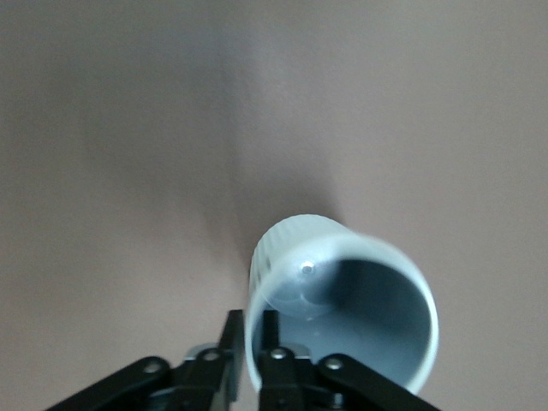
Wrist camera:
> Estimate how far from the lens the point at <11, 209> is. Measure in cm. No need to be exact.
20 cm
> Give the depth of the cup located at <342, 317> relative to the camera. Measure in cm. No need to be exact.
21 cm
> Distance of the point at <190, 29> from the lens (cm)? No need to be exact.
21 cm
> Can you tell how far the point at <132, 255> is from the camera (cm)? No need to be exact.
21 cm
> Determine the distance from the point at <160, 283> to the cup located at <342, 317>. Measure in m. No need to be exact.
0.12 m
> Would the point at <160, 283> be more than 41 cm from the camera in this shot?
No
